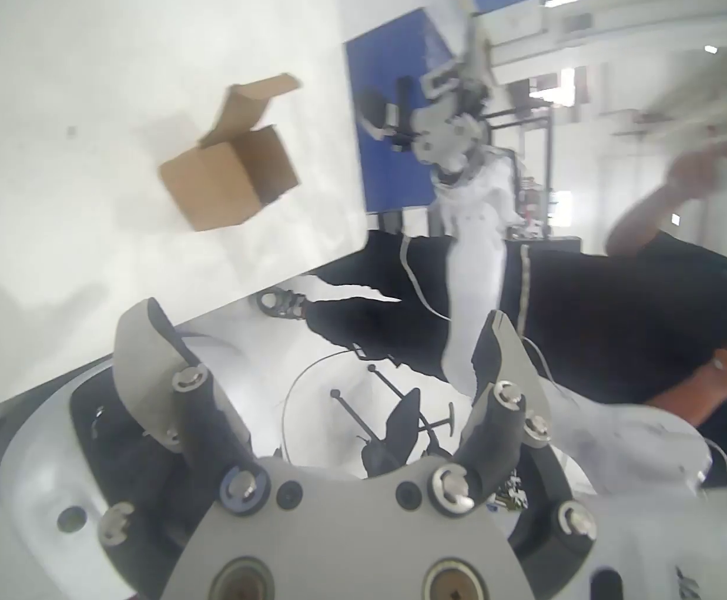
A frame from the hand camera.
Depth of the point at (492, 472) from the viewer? Around 6.4 centimetres
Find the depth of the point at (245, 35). Around 37.4 centimetres
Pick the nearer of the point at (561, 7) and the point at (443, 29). The point at (443, 29)
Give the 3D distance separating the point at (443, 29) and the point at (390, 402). Around 418.3 centimetres
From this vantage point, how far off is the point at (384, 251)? Around 91.1 centimetres
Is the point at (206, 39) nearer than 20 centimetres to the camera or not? No
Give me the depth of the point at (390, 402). Around 240.1 centimetres
